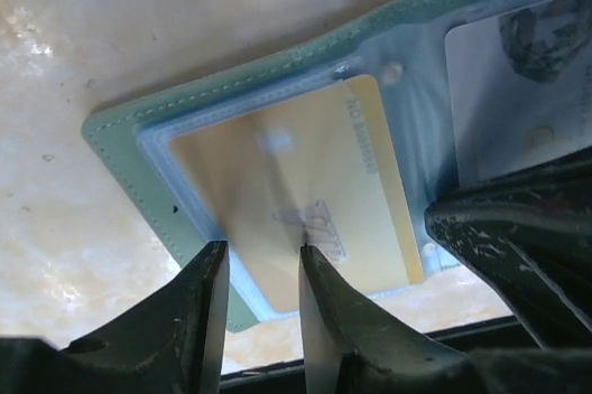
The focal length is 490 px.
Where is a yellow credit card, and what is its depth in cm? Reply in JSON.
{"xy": [289, 167], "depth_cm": 13.4}
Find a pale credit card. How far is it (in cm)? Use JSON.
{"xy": [571, 68], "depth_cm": 11.8}
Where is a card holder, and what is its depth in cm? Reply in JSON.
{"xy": [524, 61], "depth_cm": 11.6}
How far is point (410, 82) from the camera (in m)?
0.121
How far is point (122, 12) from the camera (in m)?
0.112
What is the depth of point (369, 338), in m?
0.076
